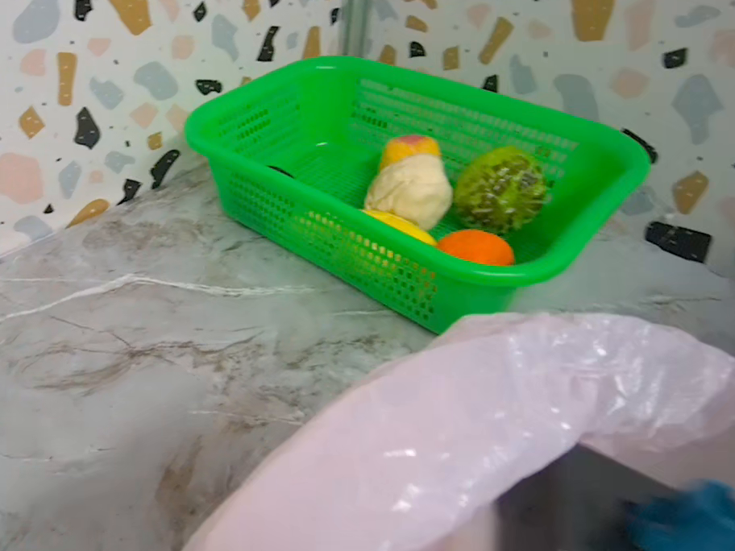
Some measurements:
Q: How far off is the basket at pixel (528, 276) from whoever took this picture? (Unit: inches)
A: about 16.2 in
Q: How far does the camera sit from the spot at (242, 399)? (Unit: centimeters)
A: about 41.1 cm
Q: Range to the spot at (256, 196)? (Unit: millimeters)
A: about 522 mm
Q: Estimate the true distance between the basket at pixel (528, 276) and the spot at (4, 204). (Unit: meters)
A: about 0.499 m
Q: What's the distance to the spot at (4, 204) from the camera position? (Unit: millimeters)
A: about 506 mm
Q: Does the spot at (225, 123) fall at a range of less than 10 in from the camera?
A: no
